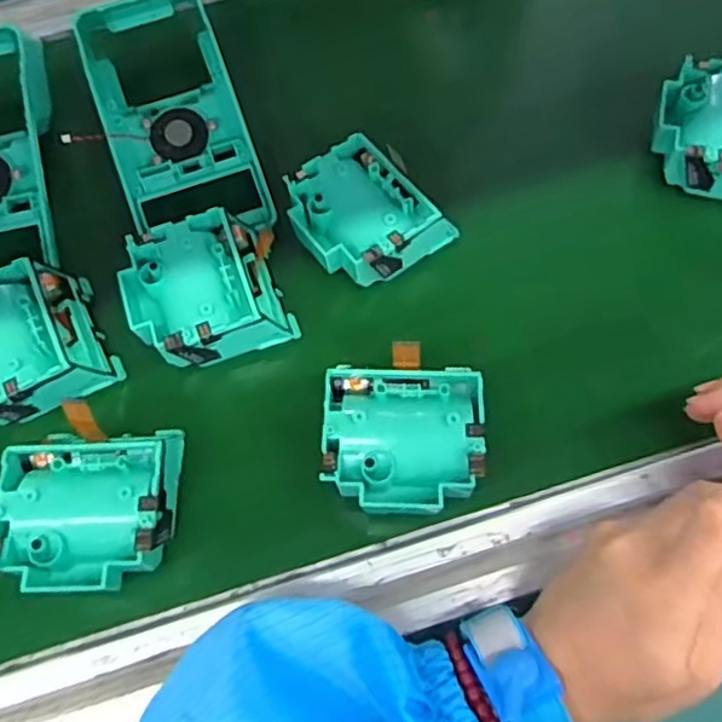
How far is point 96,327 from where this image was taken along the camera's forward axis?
395 mm

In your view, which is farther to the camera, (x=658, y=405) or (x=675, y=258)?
(x=675, y=258)

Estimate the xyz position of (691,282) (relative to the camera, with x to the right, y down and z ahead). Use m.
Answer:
(0.189, -0.045, 0.406)

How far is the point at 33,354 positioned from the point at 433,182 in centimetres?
25.1

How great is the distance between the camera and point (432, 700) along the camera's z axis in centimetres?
27.4

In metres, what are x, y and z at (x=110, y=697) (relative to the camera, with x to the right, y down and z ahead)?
(-0.112, 0.150, 0.328)

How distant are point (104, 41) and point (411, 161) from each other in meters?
0.225

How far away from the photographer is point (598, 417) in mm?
374

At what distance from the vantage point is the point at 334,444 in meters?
0.328

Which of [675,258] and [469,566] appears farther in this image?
[675,258]

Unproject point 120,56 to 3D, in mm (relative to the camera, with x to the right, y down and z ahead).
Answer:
(-162, -205, 466)

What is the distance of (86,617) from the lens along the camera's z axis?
0.343 metres

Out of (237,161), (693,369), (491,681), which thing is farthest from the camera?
(237,161)

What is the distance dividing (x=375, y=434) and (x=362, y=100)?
0.799 feet

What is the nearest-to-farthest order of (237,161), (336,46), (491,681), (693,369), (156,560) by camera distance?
(491,681) < (156,560) < (693,369) < (237,161) < (336,46)

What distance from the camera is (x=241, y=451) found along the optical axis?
1.189ft

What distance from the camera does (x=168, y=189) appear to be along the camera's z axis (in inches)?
16.42

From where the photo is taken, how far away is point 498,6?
1.595 feet

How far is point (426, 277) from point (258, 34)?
0.205m

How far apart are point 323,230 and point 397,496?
6.03 inches

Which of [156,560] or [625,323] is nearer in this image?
[156,560]

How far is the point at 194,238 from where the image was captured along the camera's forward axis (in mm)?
378

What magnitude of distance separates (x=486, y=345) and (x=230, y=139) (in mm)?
198
